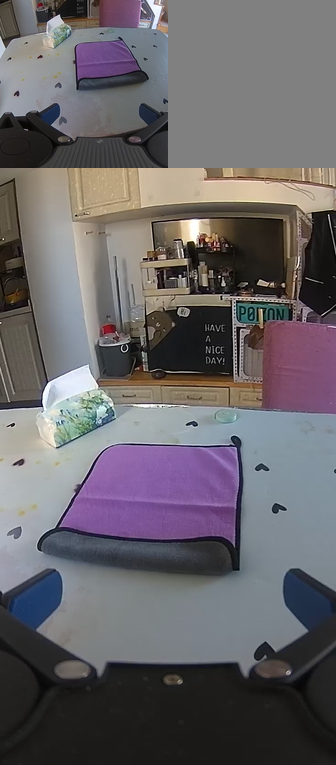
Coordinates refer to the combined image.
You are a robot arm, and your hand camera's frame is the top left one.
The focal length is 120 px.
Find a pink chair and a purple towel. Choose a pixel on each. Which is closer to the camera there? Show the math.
Pink chair: at (120, 12), depth: about 182.8 cm
Purple towel: at (104, 59), depth: about 56.6 cm
Comparison: 56.6 < 182.8
Closer: purple towel
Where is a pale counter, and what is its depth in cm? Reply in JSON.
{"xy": [35, 75], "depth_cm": 48.6}
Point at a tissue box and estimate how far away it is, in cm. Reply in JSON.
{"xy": [57, 36], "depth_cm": 59.8}
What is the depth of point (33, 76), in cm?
48.0
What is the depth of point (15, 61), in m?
0.541
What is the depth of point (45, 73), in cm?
49.7
